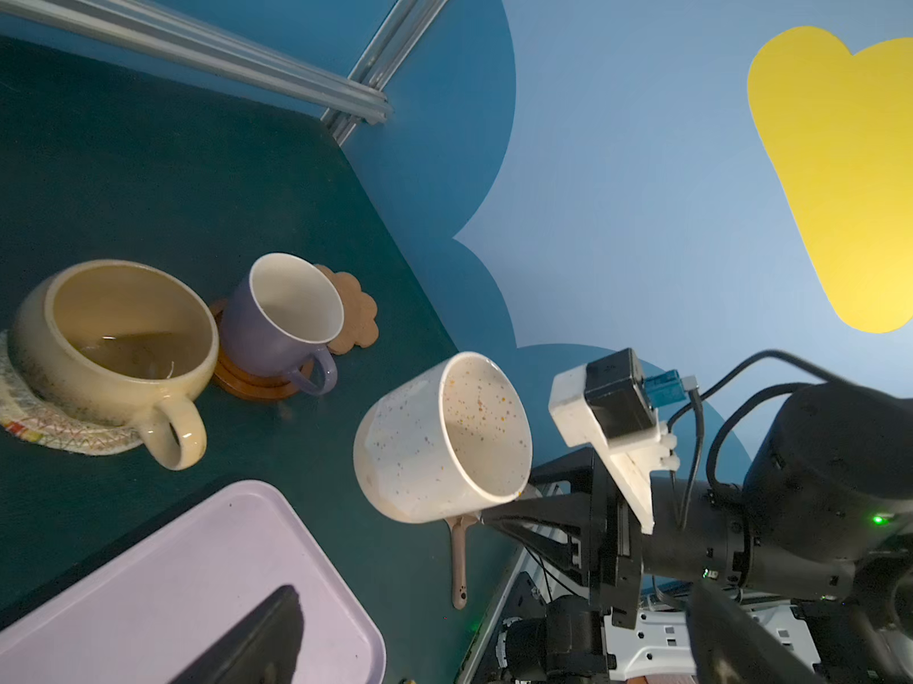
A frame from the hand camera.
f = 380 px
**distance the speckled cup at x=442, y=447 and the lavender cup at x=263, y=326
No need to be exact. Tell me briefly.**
About 218 mm.

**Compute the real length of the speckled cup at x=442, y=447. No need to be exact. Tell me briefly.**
About 119 mm, I think.

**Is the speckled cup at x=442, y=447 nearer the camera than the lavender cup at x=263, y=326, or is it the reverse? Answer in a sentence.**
The speckled cup is closest.

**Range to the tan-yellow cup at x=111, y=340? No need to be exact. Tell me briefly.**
Estimated at 297 mm.

